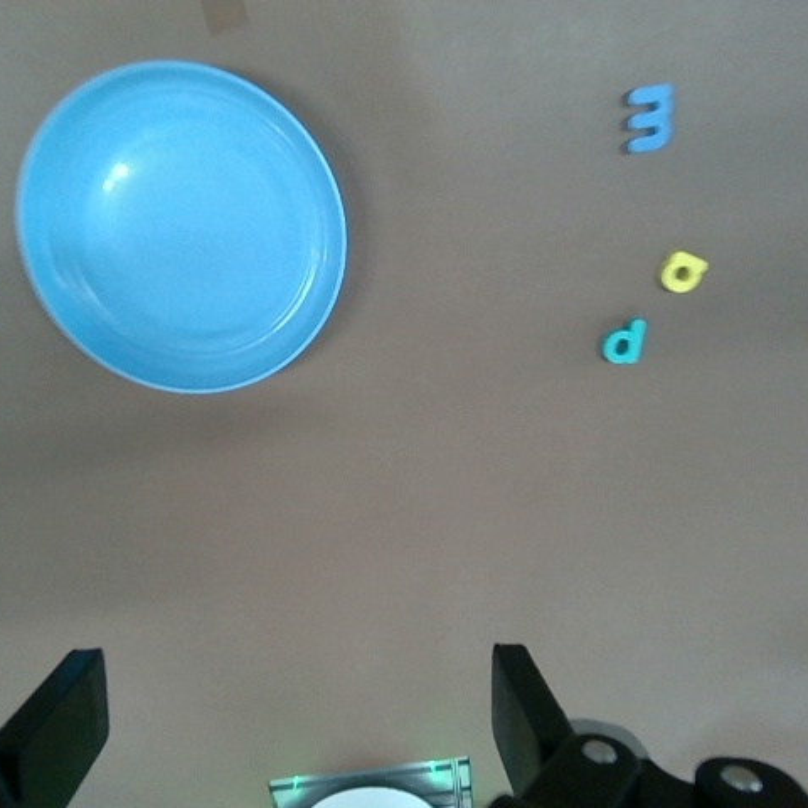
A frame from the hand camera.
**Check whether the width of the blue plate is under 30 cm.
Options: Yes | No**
Yes

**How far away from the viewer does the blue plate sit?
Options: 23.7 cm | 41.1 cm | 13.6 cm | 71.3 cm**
41.1 cm

